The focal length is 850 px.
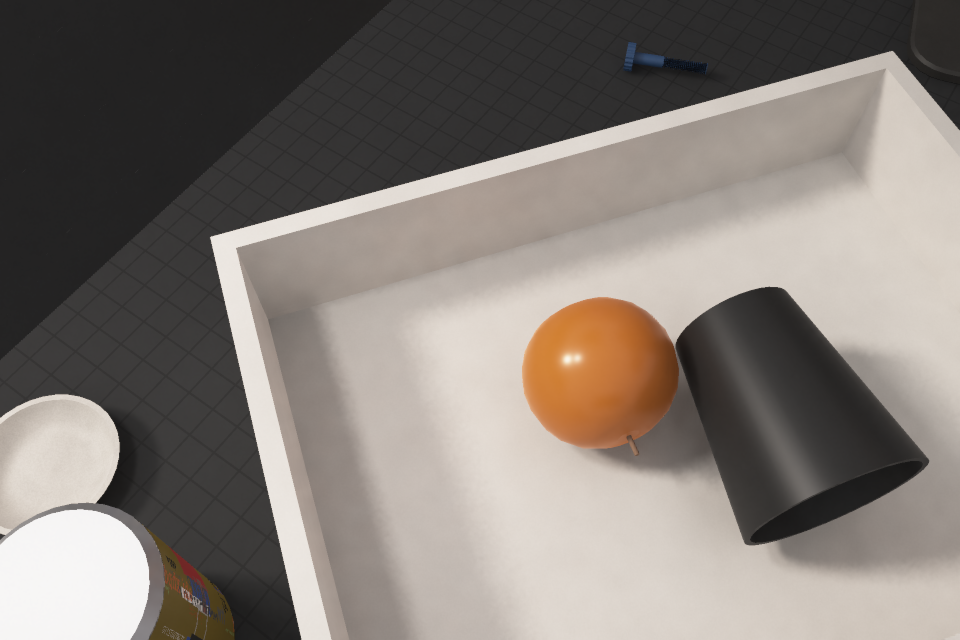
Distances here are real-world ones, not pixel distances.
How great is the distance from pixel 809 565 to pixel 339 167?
14.23 inches

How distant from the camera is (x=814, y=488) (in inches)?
13.94

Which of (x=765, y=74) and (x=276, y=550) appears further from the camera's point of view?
(x=765, y=74)

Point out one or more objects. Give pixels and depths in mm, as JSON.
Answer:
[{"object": "bowl", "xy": [54, 456], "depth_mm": 450}, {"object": "bolt", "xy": [659, 61], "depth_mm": 582}]

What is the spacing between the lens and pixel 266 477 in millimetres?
369

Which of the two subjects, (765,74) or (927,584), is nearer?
(927,584)

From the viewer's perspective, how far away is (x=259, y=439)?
37.8 cm

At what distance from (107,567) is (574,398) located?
0.677ft

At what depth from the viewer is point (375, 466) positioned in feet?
1.467

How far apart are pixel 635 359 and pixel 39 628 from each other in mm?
263

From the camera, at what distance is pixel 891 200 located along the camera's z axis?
20.42 inches

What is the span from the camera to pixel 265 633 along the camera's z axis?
1.340 feet

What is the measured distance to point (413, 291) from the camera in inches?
19.73

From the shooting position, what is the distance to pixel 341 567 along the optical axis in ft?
1.381

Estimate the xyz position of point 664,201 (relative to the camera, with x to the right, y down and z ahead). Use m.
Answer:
(0.115, -0.074, 0.529)

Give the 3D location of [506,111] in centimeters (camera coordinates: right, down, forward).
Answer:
(1.8, -14.1, 57.6)

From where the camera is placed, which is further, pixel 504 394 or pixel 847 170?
pixel 847 170

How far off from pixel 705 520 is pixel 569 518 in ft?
0.225
